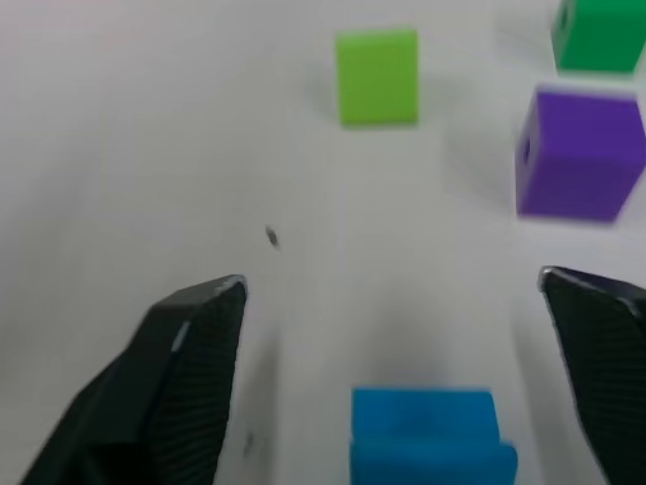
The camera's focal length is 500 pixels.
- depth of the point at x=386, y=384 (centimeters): 12.7
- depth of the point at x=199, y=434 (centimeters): 7.5
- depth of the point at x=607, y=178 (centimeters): 14.1
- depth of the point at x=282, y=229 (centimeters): 16.6
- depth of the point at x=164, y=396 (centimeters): 6.3
